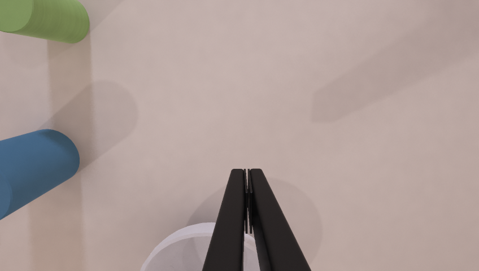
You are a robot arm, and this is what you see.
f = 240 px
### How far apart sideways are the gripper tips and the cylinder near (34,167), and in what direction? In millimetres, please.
left: 146 millimeters

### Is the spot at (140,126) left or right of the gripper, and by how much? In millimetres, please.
left: 87 millimeters

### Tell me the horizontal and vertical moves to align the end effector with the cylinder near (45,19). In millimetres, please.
left: 122 millimeters, up: 98 millimeters

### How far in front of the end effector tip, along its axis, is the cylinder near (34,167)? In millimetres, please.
approximately 24 millimeters

